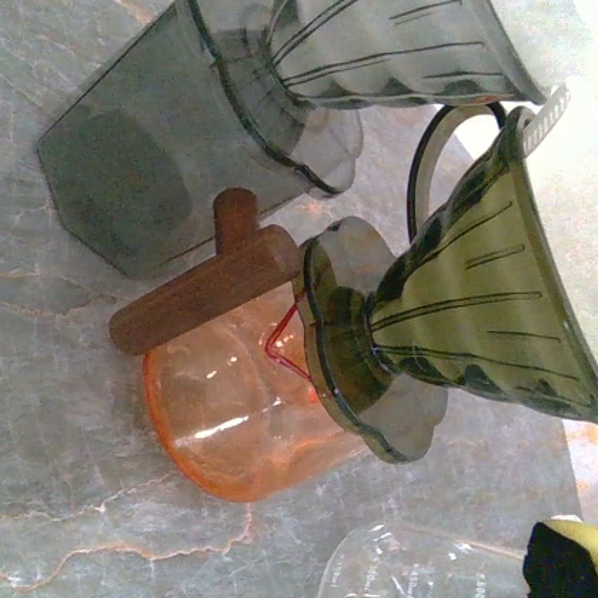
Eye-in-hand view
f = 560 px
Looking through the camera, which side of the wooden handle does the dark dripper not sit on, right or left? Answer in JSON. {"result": "left"}
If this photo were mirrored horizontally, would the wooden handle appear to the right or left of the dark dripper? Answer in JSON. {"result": "right"}
